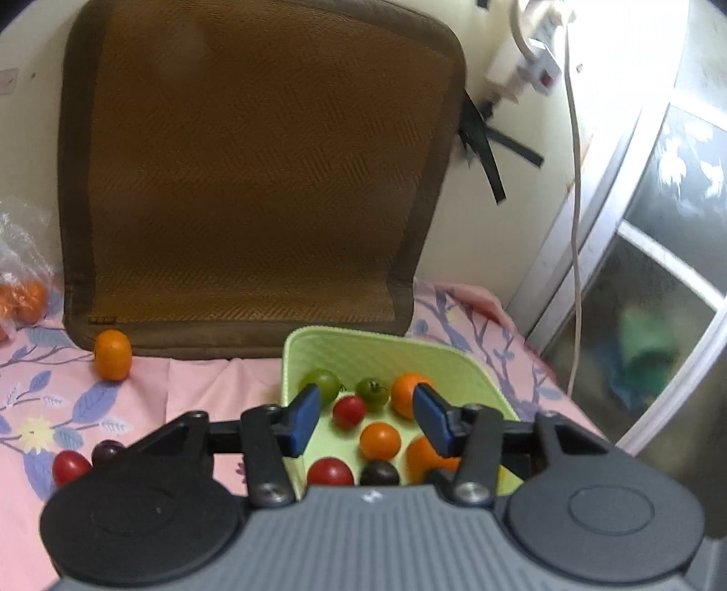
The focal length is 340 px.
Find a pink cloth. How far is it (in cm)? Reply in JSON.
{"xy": [226, 388], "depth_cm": 22.4}
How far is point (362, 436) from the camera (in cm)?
21.6
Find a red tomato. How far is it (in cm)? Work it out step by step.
Position in the image: (349, 411)
Endpoints: (338, 400), (360, 423)
Size in pixels = √((360 − 338)² + (423 − 400)²) = 32 px
Actual size ≈ 2.2 cm
Depth = focal length × actual size / size in pixels = 340 × 2.2 / 32 = 23.4 cm
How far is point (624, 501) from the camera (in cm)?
4.2
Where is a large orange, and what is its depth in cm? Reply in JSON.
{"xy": [112, 348], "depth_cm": 18.3}
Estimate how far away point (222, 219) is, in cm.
26.5
